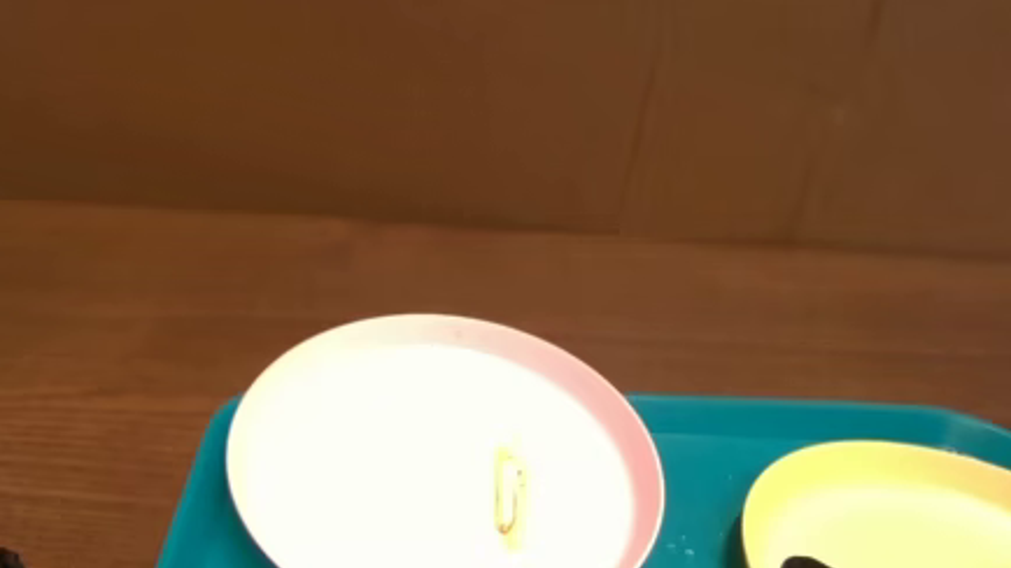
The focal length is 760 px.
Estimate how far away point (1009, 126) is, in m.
0.554
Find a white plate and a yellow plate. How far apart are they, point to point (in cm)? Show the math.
White plate: at (443, 473), depth ≈ 34.4 cm
Yellow plate: at (956, 543), depth ≈ 32.5 cm
Difference across the image ≈ 22.3 cm
Depth difference = 34.4 − 32.5 = 1.9 cm
Straight-line distance = √(difference across the image² + depth difference²) = √(22.3² + 1.9²) = 22.4 cm
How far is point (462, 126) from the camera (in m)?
0.580
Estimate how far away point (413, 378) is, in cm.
38.6
